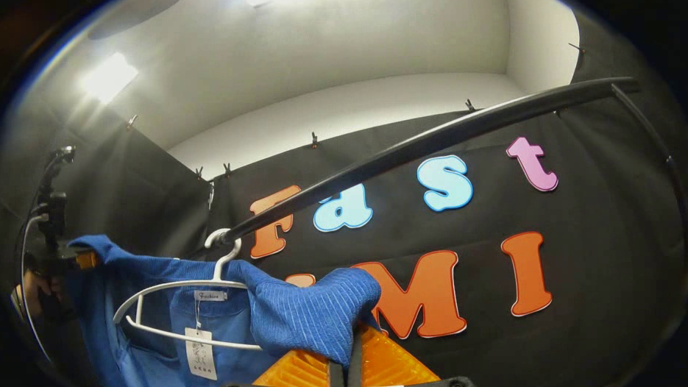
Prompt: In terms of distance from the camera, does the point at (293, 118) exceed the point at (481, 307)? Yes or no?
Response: yes

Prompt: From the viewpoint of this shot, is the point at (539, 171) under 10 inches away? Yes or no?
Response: no

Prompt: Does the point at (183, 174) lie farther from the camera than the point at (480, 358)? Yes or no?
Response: yes

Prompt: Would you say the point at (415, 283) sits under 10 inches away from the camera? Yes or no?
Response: no

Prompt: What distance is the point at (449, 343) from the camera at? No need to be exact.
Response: 21 inches.

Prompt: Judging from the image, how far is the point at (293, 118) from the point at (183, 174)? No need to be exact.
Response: Somewhere around 42 inches.

